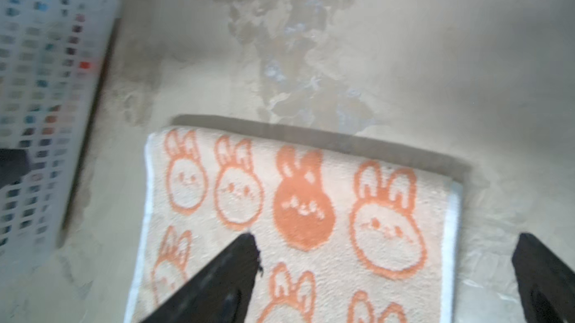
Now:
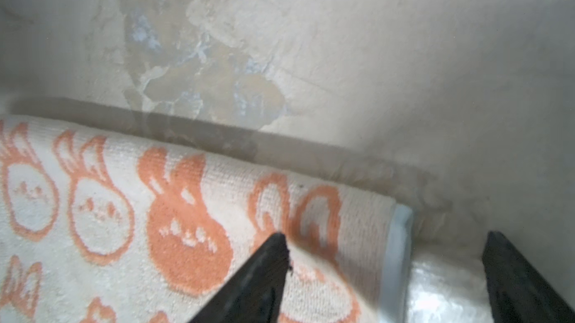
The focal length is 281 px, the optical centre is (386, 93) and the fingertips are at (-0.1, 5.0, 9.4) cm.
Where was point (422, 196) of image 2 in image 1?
[468, 178]
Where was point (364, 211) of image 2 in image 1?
[432, 182]
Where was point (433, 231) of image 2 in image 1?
[477, 201]
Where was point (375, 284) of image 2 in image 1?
[439, 238]
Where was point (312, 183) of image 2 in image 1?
[396, 166]
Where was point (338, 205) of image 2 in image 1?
[415, 178]
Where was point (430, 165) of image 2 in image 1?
[474, 157]
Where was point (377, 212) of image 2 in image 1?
[441, 183]
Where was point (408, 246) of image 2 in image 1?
[460, 211]
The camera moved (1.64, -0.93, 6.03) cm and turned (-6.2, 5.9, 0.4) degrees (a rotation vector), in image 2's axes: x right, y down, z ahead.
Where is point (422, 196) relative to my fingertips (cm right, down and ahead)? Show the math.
Match in image 1: (468, 178)
Lens distortion: small
Without the rotation = (468, 178) rotated by (6.2, -5.9, -0.4) degrees = (436, 144)
Disparity in y = 144 - 196 = -52 px
Pixels from centre = 144 - 93 = 51 px
Depth = (focal length × move down - pixels from centre × move ahead) / disparity = (281 × (-0.93) - 51 × 6.03) / (-52) = (-261.33 - 307.53) / (-52) = -568.86 / (-52) = 10.9 cm
Right of the camera ≈ 1.4 cm
Down from the camera ≈ 3.7 cm
Offset = (right, down, depth) - fingertips = (1.4, 3.7, 10.9) - (-0.1, 5.0, 9.4) = (1.5, -1.3, 1.5) cm
Would closing now pinch that exact spot? no
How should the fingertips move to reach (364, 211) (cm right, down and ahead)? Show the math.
Match in image 1: (432, 182)
Lens distortion: small
Without the rotation = (432, 182) rotated by (6.2, -5.9, -0.4) degrees = (402, 148)
Disparity in y = 148 - 211 = -63 px
Pixels from centre = 148 - 93 = 55 px
Depth = (focal length × move down - pixels from centre × move ahead) / disparity = (281 × (-0.93) - 55 × 6.03) / (-63) = (-261.33 - 331.65) / (-63) = -592.98 / (-63) = 9.4 cm
Right of the camera ≈ -0.7 cm
Down from the camera ≈ 3.7 cm
Offset = (right, down, depth) - fingertips = (-0.7, 3.7, 9.4) - (-0.1, 5.0, 9.4) = (-0.6, -1.3, 0.0) cm
Would closing now pinch that exact spot? maybe
